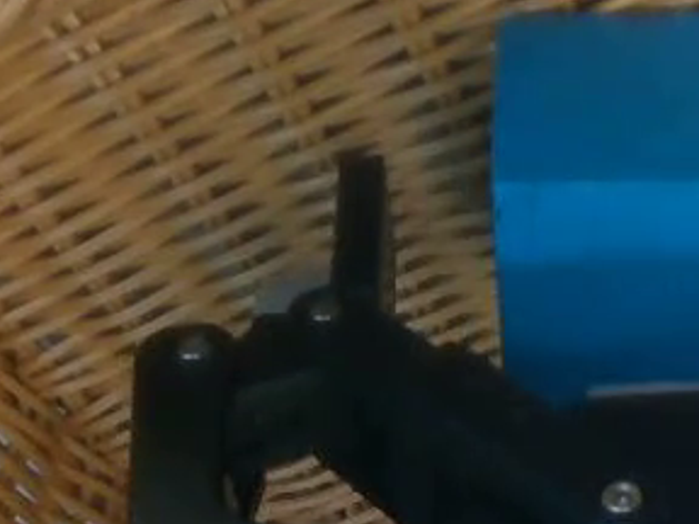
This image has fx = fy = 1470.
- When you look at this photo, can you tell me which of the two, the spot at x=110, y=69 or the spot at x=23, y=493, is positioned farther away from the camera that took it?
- Looks like the spot at x=23, y=493.
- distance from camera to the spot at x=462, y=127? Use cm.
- Depth: 26.5 centimeters.
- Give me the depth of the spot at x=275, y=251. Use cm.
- Close to 28.6 centimeters.
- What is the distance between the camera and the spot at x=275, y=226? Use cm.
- About 28.3 centimeters from the camera.
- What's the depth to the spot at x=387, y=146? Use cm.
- The camera is 26.9 centimeters from the spot at x=387, y=146.
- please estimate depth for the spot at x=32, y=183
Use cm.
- The spot at x=32, y=183 sits about 28.3 centimeters away.
